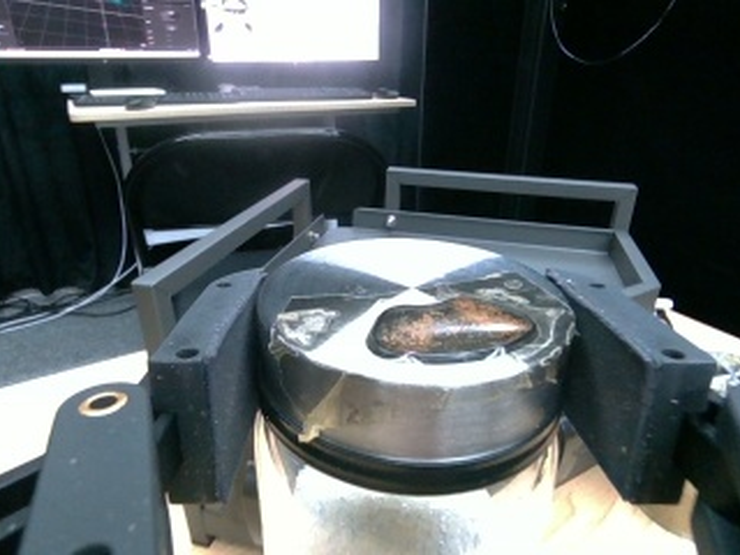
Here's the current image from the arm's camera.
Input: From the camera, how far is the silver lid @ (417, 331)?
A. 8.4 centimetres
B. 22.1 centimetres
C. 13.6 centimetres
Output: A
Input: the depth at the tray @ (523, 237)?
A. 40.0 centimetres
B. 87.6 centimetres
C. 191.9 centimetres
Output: A
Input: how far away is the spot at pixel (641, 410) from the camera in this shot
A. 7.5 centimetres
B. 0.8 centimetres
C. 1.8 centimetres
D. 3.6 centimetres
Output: A
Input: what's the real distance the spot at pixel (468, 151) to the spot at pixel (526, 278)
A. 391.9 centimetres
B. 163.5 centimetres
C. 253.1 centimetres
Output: B
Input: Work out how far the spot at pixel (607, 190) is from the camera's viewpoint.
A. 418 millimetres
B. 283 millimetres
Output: A
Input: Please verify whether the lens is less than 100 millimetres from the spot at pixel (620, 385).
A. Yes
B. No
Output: A
